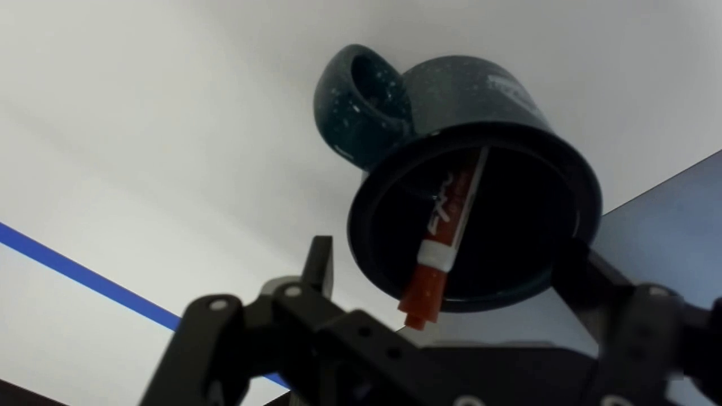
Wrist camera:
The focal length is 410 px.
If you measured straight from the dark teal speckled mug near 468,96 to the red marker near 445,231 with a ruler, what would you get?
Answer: 62 mm.
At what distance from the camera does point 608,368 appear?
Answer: 79 mm.
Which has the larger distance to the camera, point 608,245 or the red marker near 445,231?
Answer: Point 608,245.
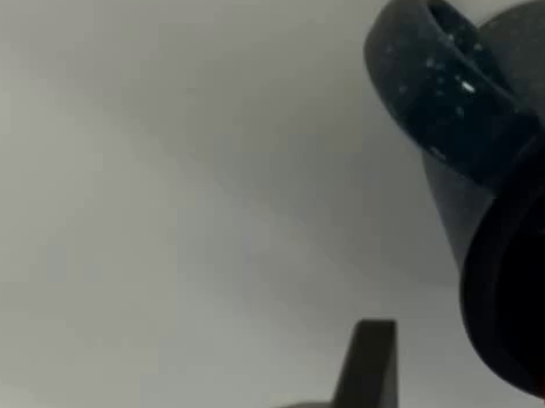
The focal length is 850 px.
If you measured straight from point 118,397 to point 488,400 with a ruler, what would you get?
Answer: 159 mm.
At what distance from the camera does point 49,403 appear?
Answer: 358 mm.
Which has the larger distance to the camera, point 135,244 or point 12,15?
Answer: Point 135,244.
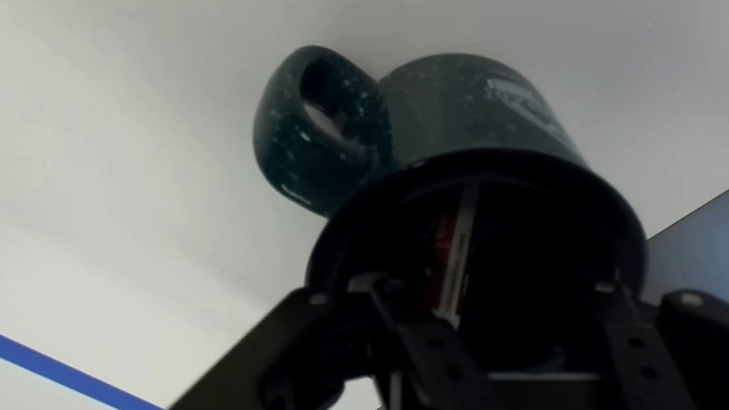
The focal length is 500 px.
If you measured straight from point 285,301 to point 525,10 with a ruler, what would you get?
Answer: 150 mm.
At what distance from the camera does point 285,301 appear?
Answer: 118 mm.
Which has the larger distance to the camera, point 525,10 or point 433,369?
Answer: Point 525,10.
